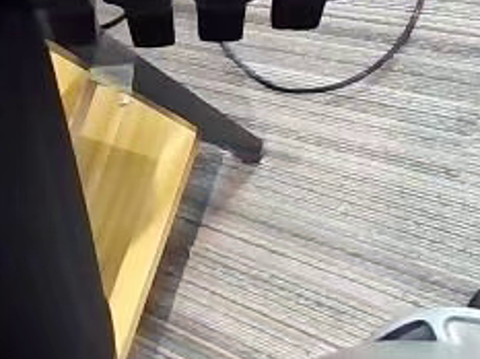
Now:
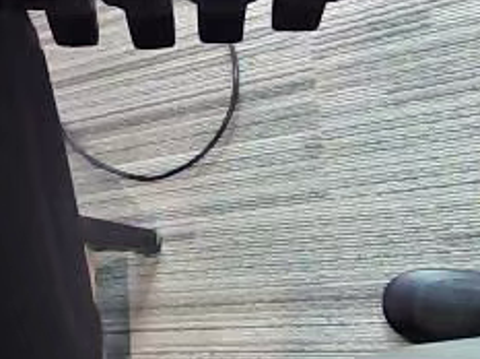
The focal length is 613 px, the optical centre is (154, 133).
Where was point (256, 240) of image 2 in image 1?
[362, 190]
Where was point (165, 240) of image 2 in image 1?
[268, 154]
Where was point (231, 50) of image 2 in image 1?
out of view
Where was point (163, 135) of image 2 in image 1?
[308, 49]
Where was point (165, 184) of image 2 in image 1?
[290, 100]
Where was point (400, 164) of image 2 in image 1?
out of view
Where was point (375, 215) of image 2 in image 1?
out of view
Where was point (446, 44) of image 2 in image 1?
out of view
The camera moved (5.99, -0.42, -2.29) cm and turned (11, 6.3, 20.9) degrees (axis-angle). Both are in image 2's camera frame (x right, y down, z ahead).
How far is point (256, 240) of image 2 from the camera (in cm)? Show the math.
In image 1: (362, 190)
Lens distortion: small
With the camera's turn undone = (362, 190) rotated by (-11, -6.3, -20.9) degrees = (322, 239)
Shift in x = 322 - 256 = 66 px
Pixels from centre = 322 - 154 = 168 px
Depth = (focal length × move right - pixels from centre × move ahead) / shift = (613 × 5.99 - 168 × (-2.29)) / 66 = (3671.87 - (-384.72)) / 66 = 4056.59 / 66 = 61.5 cm
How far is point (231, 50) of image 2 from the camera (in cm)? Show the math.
In image 1: out of view, so can't triangulate
Estimated depth ≈ 67.2 cm
